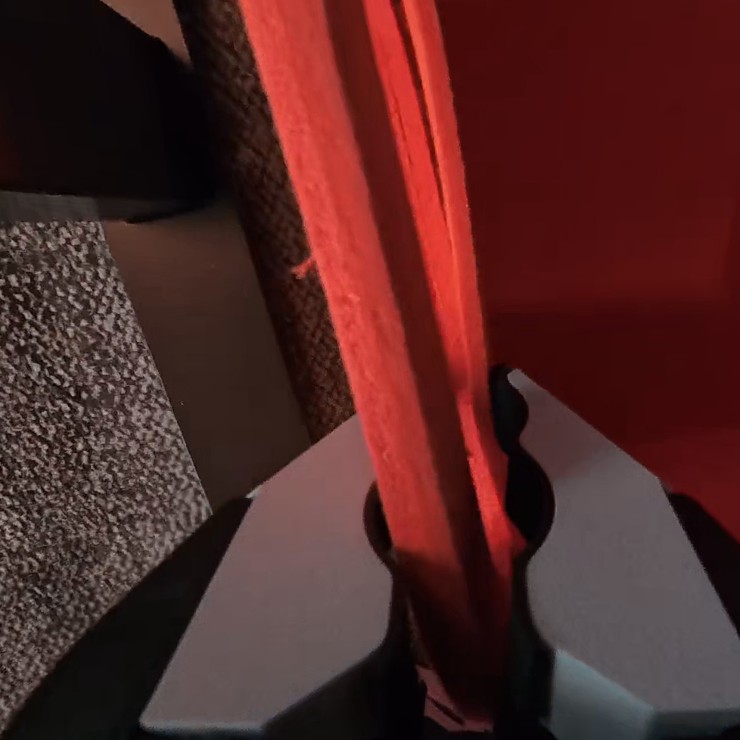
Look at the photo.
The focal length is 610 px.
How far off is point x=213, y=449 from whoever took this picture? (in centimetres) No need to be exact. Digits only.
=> 41
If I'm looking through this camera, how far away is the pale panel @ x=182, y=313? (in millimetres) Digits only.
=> 388
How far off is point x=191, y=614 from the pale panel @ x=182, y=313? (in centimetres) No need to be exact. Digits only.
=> 33
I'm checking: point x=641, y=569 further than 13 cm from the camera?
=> no
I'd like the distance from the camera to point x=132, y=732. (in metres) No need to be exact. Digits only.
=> 0.06
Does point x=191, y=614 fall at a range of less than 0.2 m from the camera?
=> yes
